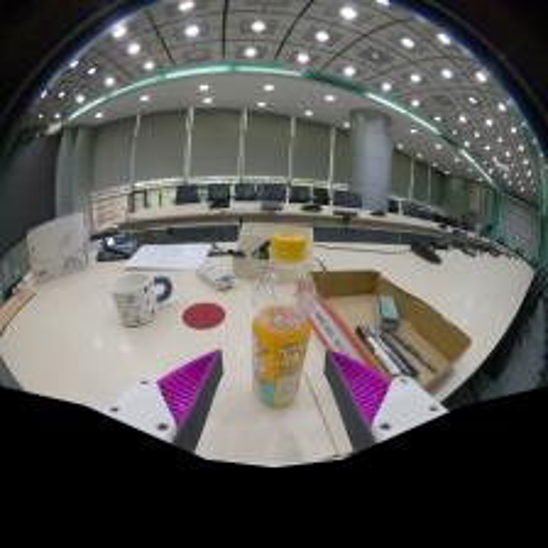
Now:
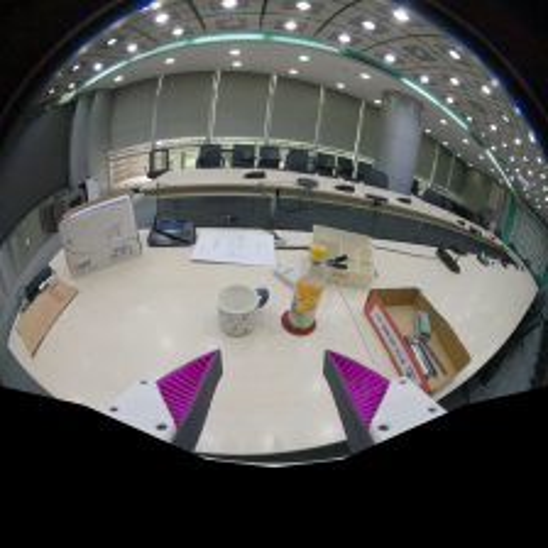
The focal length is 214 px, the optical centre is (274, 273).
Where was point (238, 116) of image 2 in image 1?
[212, 154]
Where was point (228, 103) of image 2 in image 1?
[202, 142]
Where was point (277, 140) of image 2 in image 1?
[252, 177]
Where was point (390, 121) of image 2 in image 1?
[359, 140]
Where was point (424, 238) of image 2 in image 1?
hidden
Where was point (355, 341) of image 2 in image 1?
hidden
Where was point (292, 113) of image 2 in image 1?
[264, 148]
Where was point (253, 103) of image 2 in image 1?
[226, 141]
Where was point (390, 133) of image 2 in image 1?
[360, 153]
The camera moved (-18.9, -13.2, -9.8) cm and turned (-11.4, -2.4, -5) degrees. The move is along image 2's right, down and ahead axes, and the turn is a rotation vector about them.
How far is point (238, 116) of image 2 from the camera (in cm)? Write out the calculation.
Same point in image 1: (212, 154)
Lens distortion: too large to triangulate
Estimated depth ~ 399.1 cm
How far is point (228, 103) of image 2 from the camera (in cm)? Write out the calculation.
Same point in image 1: (202, 142)
Lens distortion: too large to triangulate
Estimated depth ~ 371.5 cm
